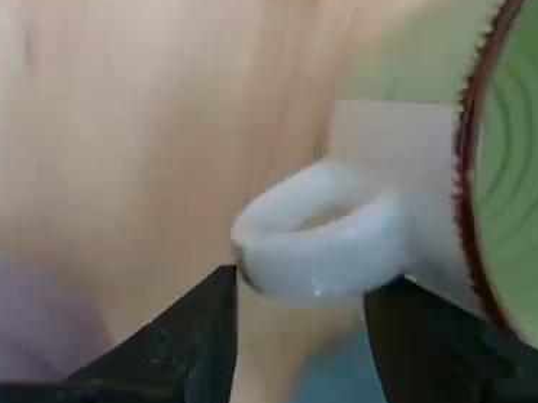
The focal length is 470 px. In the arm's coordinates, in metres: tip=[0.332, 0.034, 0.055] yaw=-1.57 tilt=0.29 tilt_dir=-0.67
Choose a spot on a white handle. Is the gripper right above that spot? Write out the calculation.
White handle: at (331, 261)
Spot straight below the gripper: (257, 228)
Offset right in the image ≈ -0.003 m
Offset up in the image ≈ 0.011 m, ignoring height (the point only appears below the landing spot because of the viewpoint)
Image right, in the arm's axes = (cos(yaw), sin(yaw)) = (cos(-1.57), sin(-1.57)) = (0.001, -1.000)
Image up, in the arm's axes = (-sin(yaw), cos(yaw)) = (1.000, 0.001)
Move = offset right × image right + offset up × image up = -0.003 × (0.001, -1.000) + 0.011 × (1.000, 0.001) = (0.011, 0.003) m
Goal = tip + move = (0.332, 0.034) + (0.011, 0.003) = (0.343, 0.037) m
Length of the move = √(0.011² + 0.003²) = 0.011 m
Lined up (within 0.02 m)? 0.011 < 0.02, so yes
